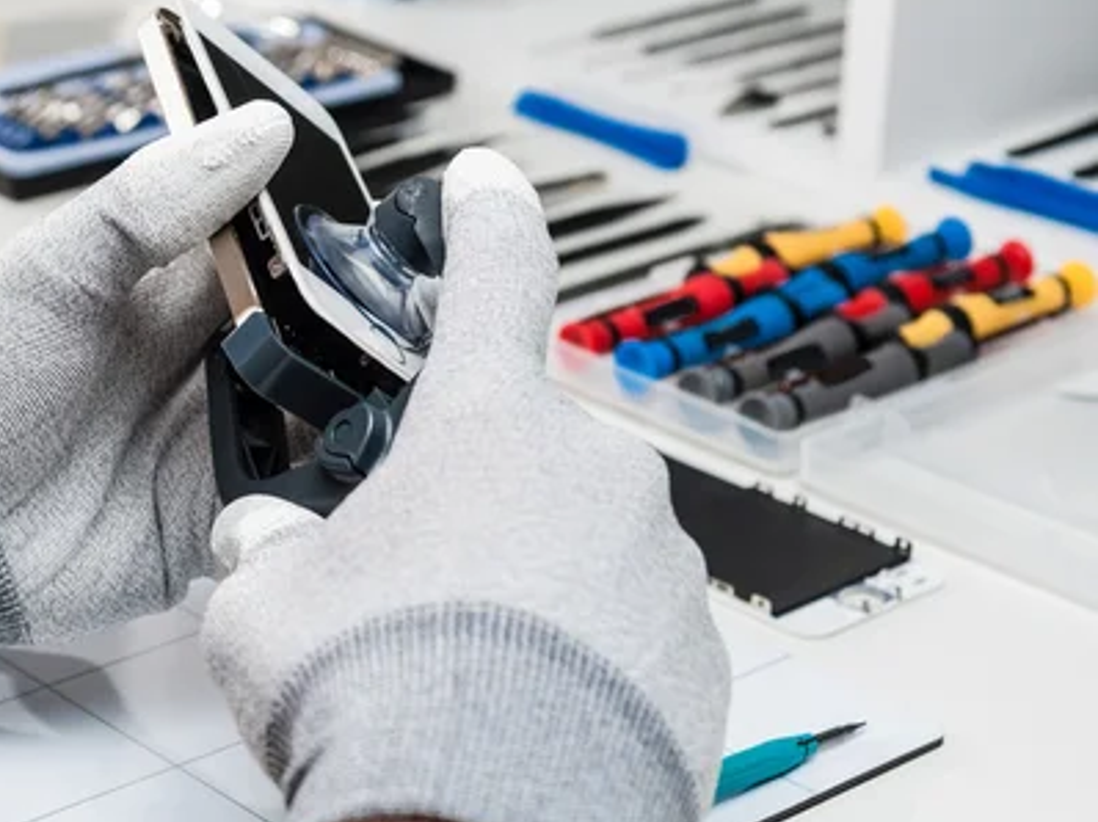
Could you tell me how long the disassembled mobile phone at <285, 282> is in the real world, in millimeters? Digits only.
125

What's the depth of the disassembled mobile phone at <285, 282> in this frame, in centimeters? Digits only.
92.4

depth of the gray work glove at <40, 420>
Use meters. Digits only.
0.940

